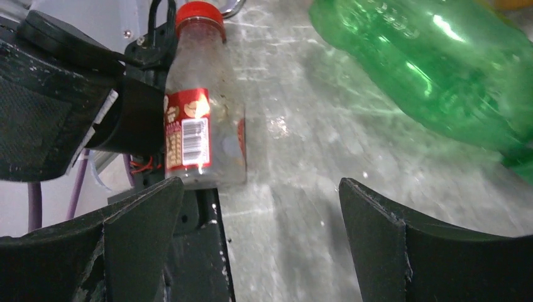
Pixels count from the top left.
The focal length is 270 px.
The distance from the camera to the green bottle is thirteen centimetres.
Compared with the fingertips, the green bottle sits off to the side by nine centimetres right.
